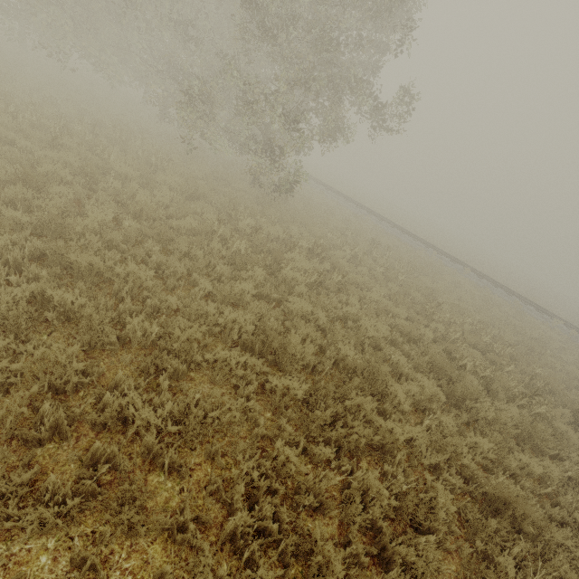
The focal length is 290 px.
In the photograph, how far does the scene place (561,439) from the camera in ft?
23.3

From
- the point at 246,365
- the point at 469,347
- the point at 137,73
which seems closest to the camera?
the point at 246,365

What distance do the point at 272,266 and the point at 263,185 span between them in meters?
6.24

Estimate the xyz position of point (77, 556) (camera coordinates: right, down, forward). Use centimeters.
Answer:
(-170, 214, 232)

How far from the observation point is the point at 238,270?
24.4 feet

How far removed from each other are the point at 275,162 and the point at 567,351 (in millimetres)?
16762

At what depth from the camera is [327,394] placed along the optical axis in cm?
482

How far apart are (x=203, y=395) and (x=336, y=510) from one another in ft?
7.44

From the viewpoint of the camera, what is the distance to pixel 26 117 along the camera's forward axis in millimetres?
8562

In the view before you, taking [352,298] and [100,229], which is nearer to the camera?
[100,229]

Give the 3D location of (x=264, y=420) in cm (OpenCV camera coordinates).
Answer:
(-36, 190, 421)

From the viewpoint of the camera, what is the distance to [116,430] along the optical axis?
3383 millimetres

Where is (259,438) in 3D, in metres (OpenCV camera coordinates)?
(-0.41, 2.02, 3.93)

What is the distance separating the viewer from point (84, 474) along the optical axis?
2744 mm

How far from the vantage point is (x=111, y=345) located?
4.15m

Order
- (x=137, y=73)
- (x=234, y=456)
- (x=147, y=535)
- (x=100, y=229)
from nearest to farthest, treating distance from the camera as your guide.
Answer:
1. (x=147, y=535)
2. (x=234, y=456)
3. (x=100, y=229)
4. (x=137, y=73)

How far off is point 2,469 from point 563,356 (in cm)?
1937

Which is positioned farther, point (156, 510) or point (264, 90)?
point (264, 90)

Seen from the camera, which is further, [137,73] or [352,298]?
[137,73]

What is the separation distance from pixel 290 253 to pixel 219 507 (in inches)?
281

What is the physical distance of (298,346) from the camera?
520cm

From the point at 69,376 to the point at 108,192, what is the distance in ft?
20.5
